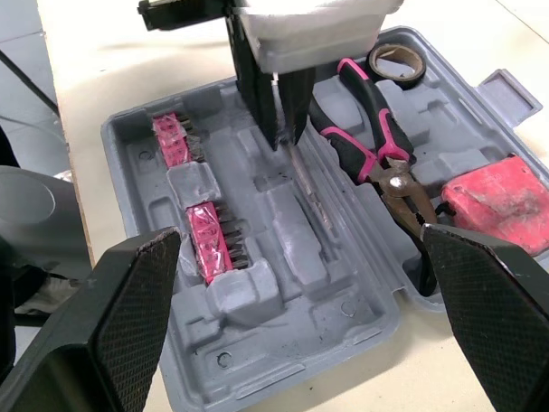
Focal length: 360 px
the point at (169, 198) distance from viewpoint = 22.0cm
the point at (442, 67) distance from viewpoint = 25.6cm
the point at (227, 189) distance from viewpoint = 22.4cm
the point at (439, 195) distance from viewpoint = 21.6cm
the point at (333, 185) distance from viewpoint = 20.9cm
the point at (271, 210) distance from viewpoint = 20.3cm
